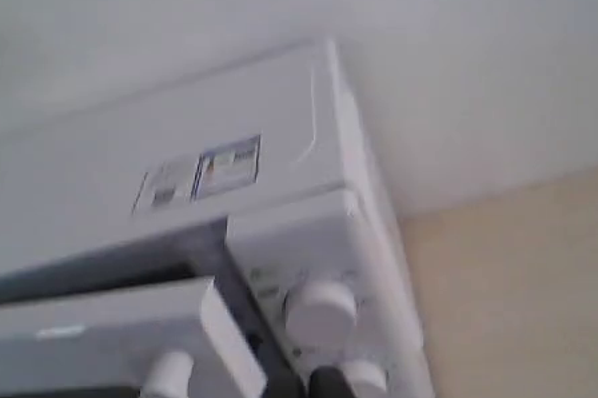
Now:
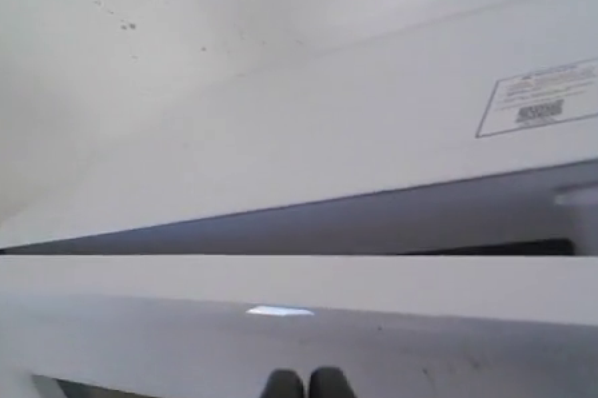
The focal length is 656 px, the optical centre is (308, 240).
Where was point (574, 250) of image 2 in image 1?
[189, 270]
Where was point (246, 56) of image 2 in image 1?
out of view
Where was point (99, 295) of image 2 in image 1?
out of view
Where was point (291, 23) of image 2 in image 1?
[5, 104]
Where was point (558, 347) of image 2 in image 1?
[155, 329]
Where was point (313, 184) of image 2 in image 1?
[41, 256]
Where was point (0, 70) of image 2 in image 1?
out of view
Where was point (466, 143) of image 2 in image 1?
[127, 220]
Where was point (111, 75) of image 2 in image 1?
out of view
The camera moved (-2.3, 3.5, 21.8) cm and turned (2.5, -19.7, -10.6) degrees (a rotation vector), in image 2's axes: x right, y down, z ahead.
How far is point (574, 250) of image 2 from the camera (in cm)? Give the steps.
Same point in image 1: (189, 270)
Lens distortion: small
Without the rotation = (189, 270) rotated by (-2.5, 19.7, 10.6) degrees = (409, 297)
Disparity in x = 409 − 574 = -165 px
Pixels from centre = 409 − 308 = 101 px
Depth = (focal length × move right − pixels from centre × move ahead) / disparity = (656 × (-2.3) − 101 × 21.8) / (-165) = (-1508.8 − 2201.8) / (-165) = -3710.6 / (-165) = 22.5 cm
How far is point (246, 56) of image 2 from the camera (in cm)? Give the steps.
Same point in image 1: out of view, so can't triangulate
Depth by eye ≈ 58.0 cm
